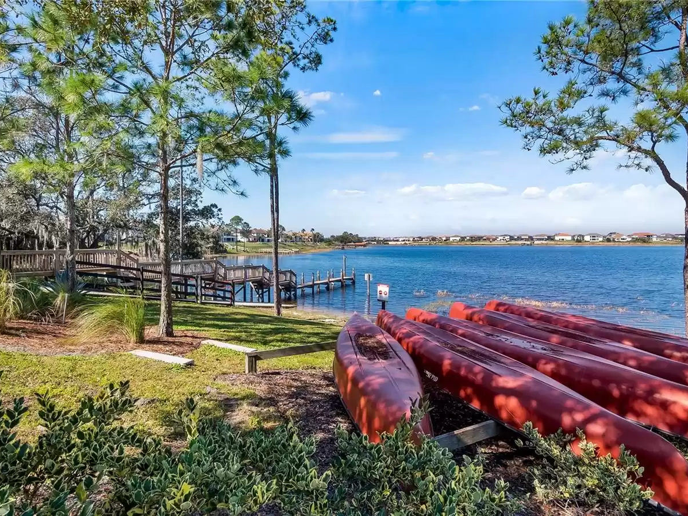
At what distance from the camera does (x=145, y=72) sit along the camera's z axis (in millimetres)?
6196

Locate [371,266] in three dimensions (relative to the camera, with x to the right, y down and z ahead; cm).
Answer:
(401, 146, 6133)

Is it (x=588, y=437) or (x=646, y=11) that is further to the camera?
(x=646, y=11)

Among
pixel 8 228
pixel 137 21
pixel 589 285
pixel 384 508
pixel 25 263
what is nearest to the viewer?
pixel 384 508

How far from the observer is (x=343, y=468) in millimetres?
2121

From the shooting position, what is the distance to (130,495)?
1.58 metres

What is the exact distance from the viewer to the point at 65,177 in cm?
560

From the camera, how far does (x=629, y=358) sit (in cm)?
481

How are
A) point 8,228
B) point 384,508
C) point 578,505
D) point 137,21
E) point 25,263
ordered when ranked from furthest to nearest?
point 8,228 → point 25,263 → point 137,21 → point 578,505 → point 384,508

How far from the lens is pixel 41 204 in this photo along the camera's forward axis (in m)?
18.7

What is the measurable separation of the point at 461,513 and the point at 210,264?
20.9 meters

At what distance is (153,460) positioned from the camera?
184 centimetres

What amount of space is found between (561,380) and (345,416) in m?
2.38

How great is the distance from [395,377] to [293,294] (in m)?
24.7

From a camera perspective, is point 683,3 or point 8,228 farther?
point 8,228

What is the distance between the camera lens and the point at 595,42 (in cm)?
708

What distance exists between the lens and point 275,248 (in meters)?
14.1

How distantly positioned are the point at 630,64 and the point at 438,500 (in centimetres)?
866

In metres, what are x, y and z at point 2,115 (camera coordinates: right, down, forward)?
(-8.01, -3.34, 8.02)

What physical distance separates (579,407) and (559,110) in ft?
19.4

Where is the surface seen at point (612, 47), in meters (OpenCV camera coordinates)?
(4.62, -3.67, 7.11)

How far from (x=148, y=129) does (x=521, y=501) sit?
249 inches
